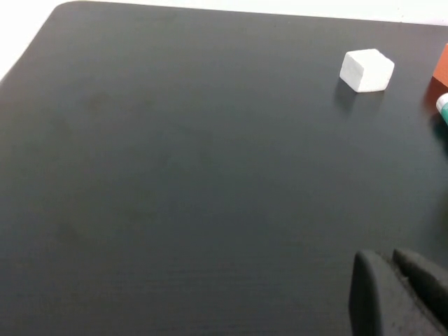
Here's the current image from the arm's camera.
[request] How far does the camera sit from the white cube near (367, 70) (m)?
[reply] The white cube near (367, 70) sits about 0.399 meters away.
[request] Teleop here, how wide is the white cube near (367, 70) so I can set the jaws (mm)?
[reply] Around 49 millimeters, I'd say.
